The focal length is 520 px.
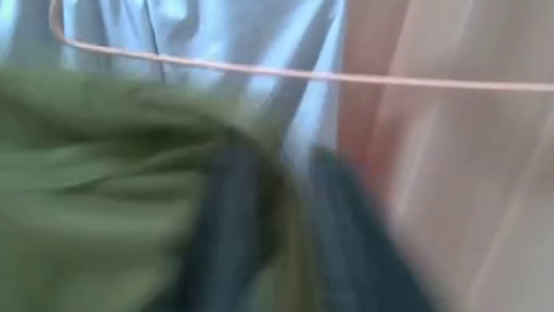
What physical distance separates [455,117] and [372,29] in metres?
0.159

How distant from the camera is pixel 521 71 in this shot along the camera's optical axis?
602 mm

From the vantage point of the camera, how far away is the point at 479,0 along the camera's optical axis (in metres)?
0.599

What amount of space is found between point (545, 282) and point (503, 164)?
0.152 metres

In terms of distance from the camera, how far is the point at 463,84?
622 mm

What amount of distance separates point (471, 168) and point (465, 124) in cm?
5.8

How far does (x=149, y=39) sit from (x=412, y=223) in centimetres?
43.5

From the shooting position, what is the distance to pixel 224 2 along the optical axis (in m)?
0.487

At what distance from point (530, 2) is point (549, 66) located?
7.2 cm

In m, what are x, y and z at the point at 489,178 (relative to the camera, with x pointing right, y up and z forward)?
(0.261, -0.029, 0.654)

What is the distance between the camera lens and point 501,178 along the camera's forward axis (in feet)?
2.118

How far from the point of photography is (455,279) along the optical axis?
0.713 metres

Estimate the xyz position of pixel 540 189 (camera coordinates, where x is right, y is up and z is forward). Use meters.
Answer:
(0.306, -0.040, 0.621)

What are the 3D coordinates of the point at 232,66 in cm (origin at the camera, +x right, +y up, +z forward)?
(-4.3, 8.6, 50.4)

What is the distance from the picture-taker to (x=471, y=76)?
62.6 cm

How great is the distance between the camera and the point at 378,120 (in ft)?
2.320

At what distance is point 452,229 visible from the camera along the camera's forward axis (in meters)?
0.695

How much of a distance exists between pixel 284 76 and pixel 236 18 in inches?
3.03
